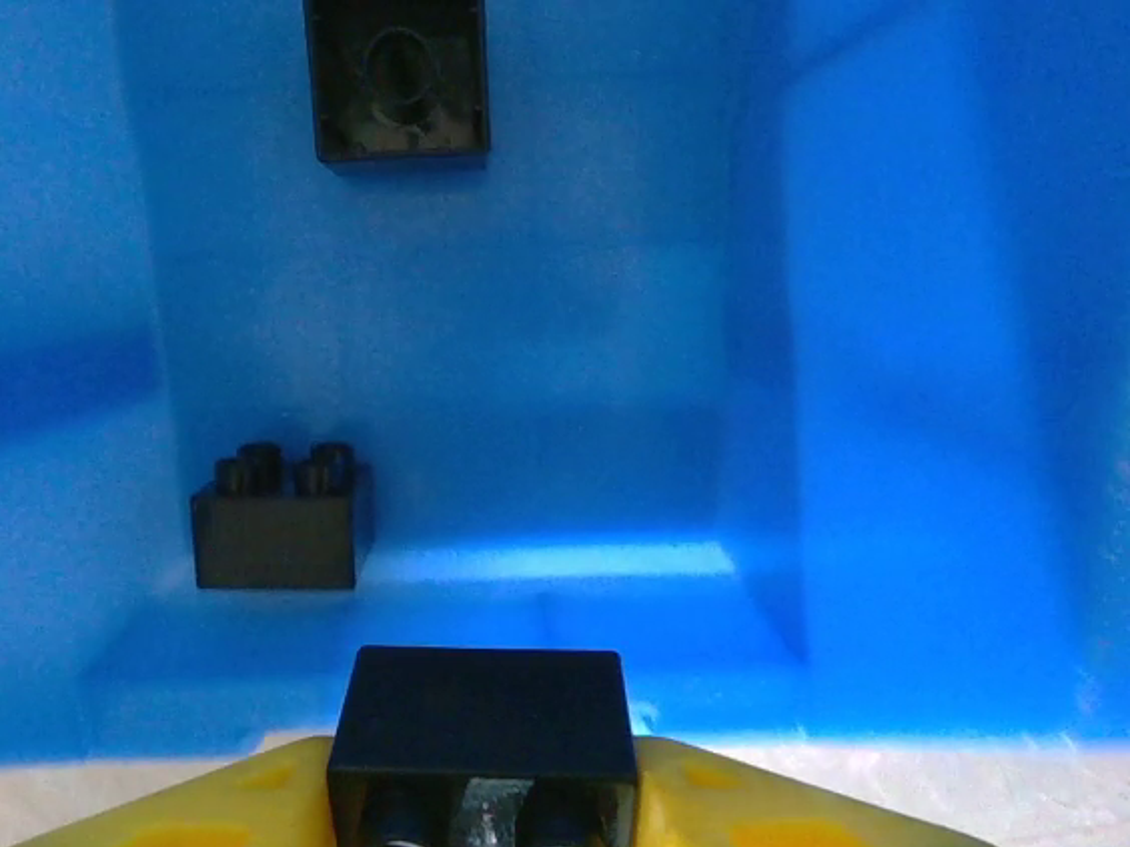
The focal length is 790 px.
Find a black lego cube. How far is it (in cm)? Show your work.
Pixel: (397, 65)
Edges: (310, 82), (484, 74)
Apparent size = √((484 − 310)² + (82 − 74)²) = 174 px
True size ≈ 3.2 cm
Depth = focal length × true size ÷ apparent size = 790 × 3.2 ÷ 174 = 14.5 cm
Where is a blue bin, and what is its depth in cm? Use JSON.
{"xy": [732, 385], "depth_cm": 17.4}
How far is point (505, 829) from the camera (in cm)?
7.8
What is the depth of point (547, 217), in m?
0.168
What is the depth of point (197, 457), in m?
0.180
